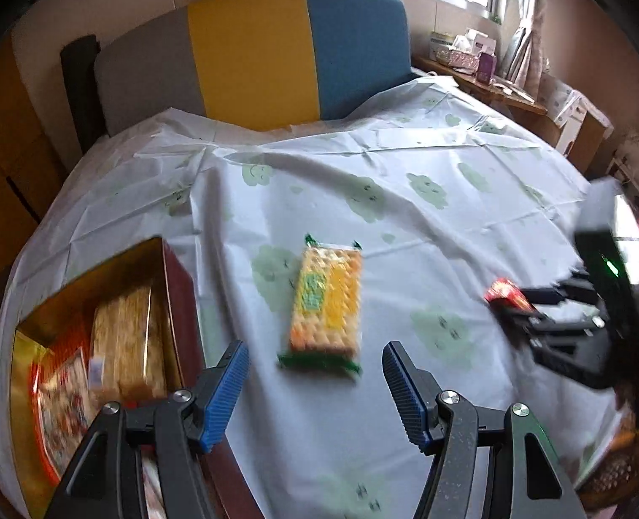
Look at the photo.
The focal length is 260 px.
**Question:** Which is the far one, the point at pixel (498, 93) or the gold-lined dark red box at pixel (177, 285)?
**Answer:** the point at pixel (498, 93)

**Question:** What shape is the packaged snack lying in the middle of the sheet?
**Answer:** It is rectangular.

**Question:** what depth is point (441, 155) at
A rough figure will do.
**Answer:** 35 centimeters

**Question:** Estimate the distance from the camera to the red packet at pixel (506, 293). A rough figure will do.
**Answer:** 19 centimeters

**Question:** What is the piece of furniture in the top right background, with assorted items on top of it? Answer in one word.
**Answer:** Table

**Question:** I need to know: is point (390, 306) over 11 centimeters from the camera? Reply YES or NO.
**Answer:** YES

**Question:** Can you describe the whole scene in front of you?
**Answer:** You are looking at a bed covered with a pale sheet with green prints, with a grey, yellow and blue striped headboard behind it. A packaged snack lies in the middle of the sheet, and an open box holding more packets is at the left. Black gripper jaws with blue pads are at the bottom, another black gripper is at the right beside a small red packet, and a wooden table with assorted items stands in the background.

